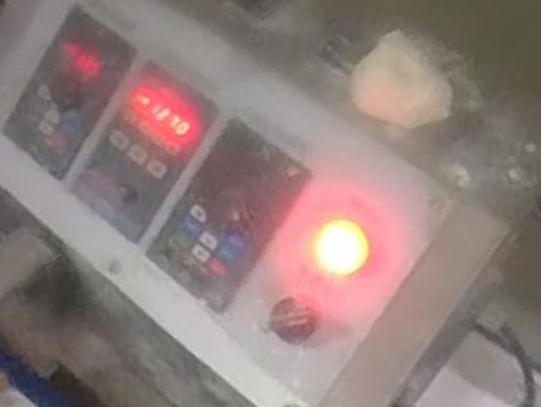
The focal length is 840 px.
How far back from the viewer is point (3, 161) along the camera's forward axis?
55.8 centimetres

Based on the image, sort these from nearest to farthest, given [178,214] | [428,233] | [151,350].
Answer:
[428,233] → [178,214] → [151,350]

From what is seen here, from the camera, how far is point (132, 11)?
0.54m

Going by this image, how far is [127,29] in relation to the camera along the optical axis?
537 millimetres

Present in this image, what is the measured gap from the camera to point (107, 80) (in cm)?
53.2

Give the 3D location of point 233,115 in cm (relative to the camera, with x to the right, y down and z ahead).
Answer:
(-2.2, -5.2, 49.7)

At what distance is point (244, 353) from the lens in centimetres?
50.0

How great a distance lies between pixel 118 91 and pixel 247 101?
0.286 feet

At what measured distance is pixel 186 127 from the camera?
509 millimetres

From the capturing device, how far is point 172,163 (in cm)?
51.1

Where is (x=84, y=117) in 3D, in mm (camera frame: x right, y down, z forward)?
(-119, -55, 533)

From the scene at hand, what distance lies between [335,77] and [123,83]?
135 mm

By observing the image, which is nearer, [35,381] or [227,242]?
[227,242]

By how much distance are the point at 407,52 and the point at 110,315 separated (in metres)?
0.27

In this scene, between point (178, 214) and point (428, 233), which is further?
point (178, 214)

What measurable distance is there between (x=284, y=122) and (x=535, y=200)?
0.467ft

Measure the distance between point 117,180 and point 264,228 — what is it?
0.10 m

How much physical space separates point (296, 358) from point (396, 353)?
56mm

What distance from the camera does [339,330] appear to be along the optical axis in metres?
0.48

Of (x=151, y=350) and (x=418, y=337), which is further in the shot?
(x=151, y=350)

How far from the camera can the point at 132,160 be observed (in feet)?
1.70

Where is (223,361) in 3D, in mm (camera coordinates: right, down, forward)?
(-28, 93, 507)

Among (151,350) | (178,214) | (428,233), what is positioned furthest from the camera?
(151,350)
